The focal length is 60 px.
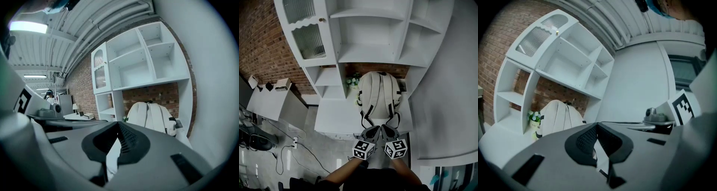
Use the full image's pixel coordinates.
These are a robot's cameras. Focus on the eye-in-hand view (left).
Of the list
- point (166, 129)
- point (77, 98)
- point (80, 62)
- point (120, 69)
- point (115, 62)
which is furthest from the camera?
point (77, 98)

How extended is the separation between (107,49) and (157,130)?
912mm

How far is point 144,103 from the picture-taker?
1.490ft

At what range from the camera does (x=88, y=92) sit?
4.379 feet

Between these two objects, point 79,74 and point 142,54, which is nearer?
point 142,54

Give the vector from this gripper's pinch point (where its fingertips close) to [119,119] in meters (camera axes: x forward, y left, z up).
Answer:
(0.526, -0.022, -0.249)

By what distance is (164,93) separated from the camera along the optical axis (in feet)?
1.886

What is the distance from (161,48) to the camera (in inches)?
14.06

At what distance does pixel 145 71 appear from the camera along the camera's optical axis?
61.3cm

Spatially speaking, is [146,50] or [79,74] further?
[79,74]

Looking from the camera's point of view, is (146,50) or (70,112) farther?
(70,112)

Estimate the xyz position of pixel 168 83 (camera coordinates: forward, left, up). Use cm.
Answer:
(54.0, -59.3, 12.7)

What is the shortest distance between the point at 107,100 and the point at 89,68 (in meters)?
1.043

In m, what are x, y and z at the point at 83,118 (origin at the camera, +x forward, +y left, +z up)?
(1.169, 0.849, -0.589)

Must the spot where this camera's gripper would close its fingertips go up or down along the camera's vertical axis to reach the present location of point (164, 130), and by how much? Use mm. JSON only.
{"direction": "down", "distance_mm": 162}

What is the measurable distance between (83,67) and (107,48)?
1252 mm

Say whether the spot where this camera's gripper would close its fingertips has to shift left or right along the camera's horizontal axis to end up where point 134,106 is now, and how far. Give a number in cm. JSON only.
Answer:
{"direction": "right", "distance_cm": 14.7}

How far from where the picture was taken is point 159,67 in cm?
52.9

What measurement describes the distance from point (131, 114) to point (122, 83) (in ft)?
1.534

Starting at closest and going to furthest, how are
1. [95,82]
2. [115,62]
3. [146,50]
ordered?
[146,50] → [115,62] → [95,82]

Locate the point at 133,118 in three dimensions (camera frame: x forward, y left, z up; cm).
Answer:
(40.3, -11.1, -18.3)

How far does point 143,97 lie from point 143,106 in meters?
0.317

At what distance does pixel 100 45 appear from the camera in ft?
1.969

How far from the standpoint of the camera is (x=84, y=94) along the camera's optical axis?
1.460 metres

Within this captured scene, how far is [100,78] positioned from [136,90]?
0.492 meters

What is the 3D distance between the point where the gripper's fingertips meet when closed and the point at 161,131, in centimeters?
33.7

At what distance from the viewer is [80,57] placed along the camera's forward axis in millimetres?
1455
